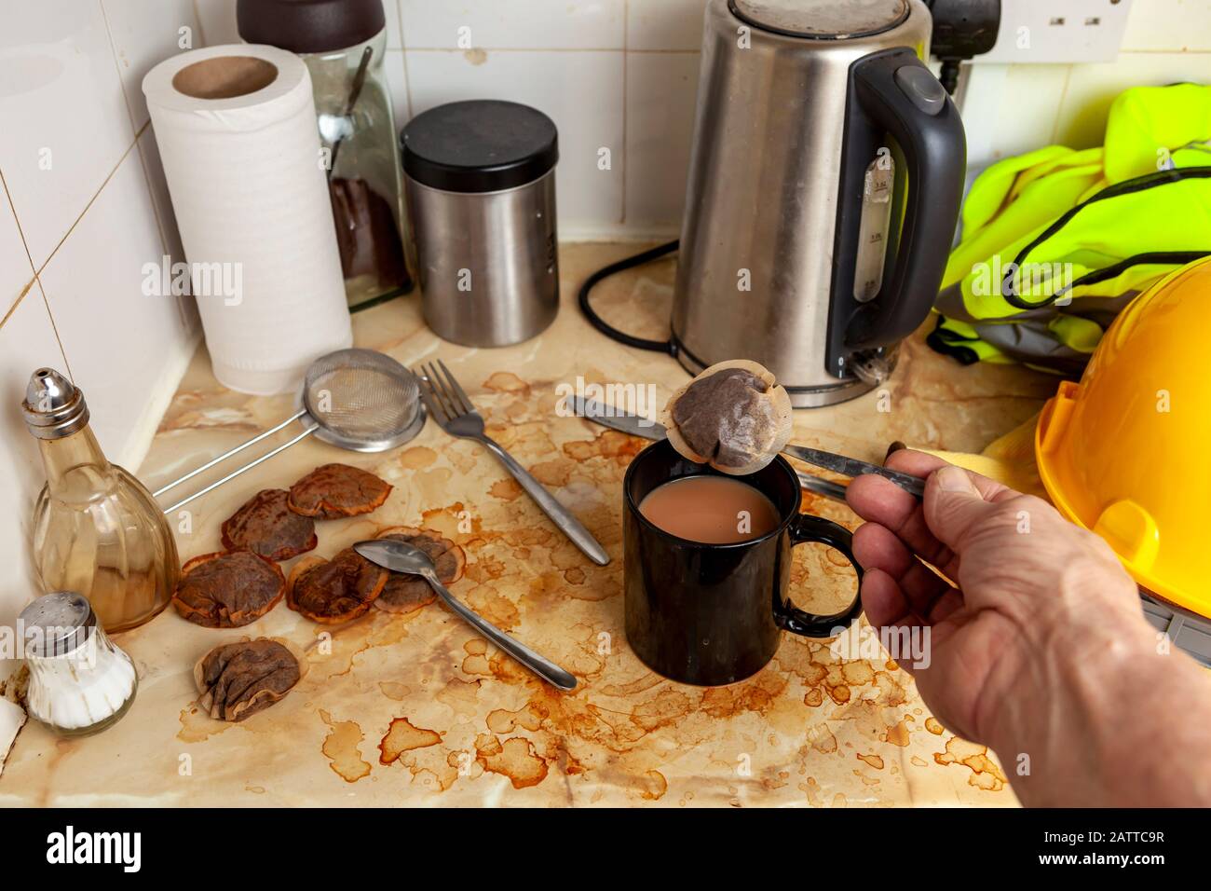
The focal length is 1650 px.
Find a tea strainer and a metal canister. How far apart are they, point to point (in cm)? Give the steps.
Tea strainer: at (339, 411), depth ≈ 97.6 cm
Metal canister: at (483, 218), depth ≈ 99.8 cm
Gap across the image ≈ 14.4 cm
Depth gap = 99.8 - 97.6 = 2.2 cm
Total distance = √(gap across the image² + depth gap²) = √(14.4² + 2.2²) = 14.6 cm
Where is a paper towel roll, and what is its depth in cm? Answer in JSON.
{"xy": [252, 210], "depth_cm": 93.6}
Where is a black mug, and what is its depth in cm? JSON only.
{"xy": [717, 581], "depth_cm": 78.8}
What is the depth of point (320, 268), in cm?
98.8
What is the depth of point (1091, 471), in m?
0.88
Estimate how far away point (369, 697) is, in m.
0.83
